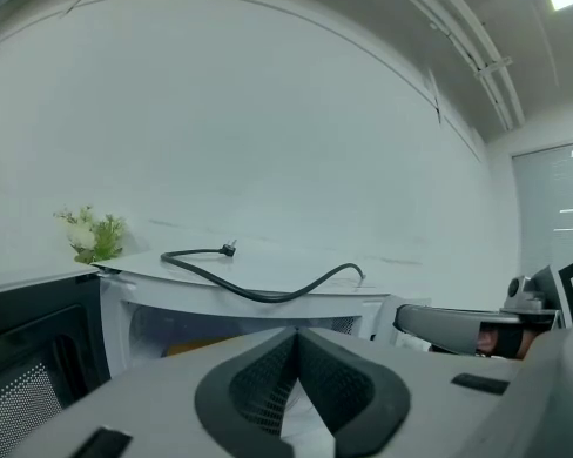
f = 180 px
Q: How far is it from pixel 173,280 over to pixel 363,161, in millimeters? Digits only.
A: 711
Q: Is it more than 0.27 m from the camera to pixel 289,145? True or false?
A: True.
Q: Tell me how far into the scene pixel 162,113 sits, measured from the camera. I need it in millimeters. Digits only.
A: 438
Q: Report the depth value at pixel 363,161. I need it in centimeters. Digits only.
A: 64.0
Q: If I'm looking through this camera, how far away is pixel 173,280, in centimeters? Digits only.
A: 15.4
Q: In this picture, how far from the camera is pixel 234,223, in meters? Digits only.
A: 0.482
